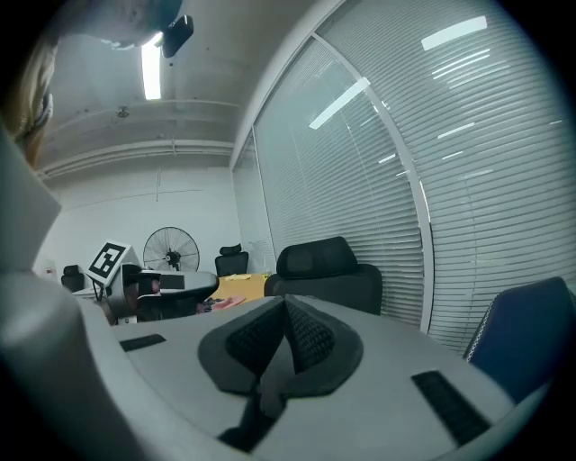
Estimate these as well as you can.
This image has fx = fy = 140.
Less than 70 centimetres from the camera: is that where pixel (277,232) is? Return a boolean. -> false
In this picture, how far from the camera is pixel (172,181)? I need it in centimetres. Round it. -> 193 centimetres
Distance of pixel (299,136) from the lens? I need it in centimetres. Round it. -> 82 centimetres
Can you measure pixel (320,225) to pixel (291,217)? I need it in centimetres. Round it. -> 29 centimetres
